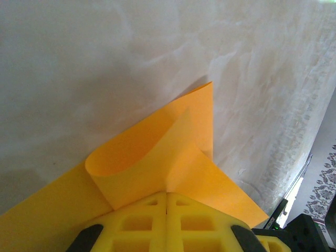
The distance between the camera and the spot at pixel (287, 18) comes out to 12.7 cm.
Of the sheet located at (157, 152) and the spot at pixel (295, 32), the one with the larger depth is the spot at pixel (295, 32).
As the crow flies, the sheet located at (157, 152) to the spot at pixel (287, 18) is 12.2 cm.
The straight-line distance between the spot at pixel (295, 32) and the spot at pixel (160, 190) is 14.7 cm.
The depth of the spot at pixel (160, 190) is 8.5 cm.
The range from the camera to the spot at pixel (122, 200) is 7.2 cm.
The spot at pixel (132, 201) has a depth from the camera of 7.6 cm.
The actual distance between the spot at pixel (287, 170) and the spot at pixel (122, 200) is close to 36.6 cm.
